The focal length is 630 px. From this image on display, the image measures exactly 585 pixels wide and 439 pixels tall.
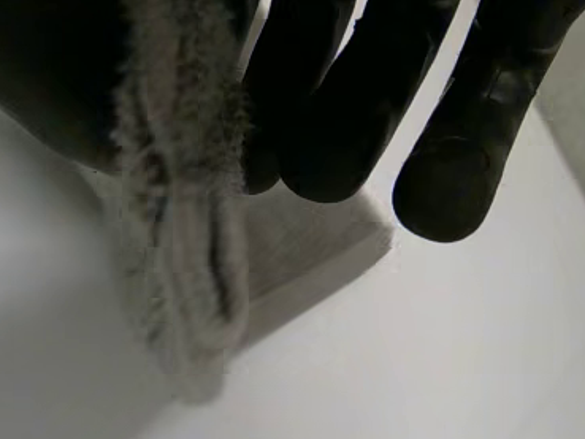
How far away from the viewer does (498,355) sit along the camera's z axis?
46.0cm

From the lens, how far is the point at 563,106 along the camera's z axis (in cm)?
70.2

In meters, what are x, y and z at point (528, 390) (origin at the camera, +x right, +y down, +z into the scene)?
(0.174, 0.127, 0.471)

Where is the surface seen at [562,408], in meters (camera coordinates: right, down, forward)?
(0.208, 0.147, 0.495)

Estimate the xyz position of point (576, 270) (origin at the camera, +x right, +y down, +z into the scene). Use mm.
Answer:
(271, 49, 617)

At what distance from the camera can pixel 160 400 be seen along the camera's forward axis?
0.272 meters

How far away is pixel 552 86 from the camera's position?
2.305ft

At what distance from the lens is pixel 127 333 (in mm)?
272

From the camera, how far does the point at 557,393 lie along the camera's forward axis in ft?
1.630

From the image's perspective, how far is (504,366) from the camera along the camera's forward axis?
0.461m

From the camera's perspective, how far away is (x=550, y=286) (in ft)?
1.863

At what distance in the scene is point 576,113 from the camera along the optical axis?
695mm
